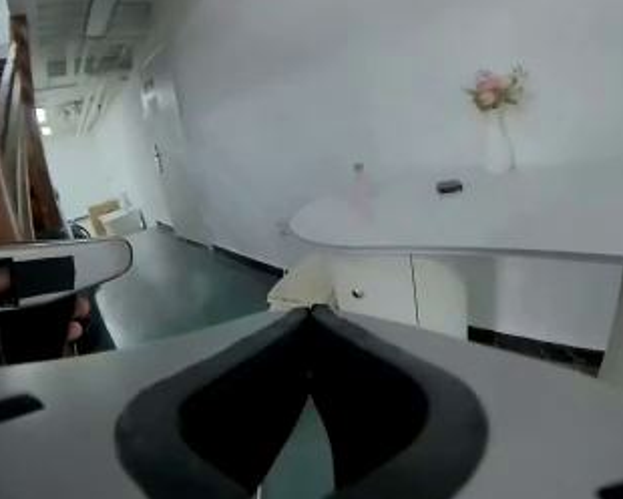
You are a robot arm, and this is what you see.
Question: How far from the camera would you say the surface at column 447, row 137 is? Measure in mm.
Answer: Roughly 939 mm

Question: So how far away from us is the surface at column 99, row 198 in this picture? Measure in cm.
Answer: Roughly 409.0 cm

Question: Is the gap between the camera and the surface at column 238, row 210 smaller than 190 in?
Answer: Yes

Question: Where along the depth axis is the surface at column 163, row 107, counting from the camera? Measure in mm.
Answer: Roughly 2581 mm

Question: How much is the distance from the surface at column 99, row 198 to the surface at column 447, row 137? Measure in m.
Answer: Roughly 4.878 m

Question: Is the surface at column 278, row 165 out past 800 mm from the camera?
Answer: Yes

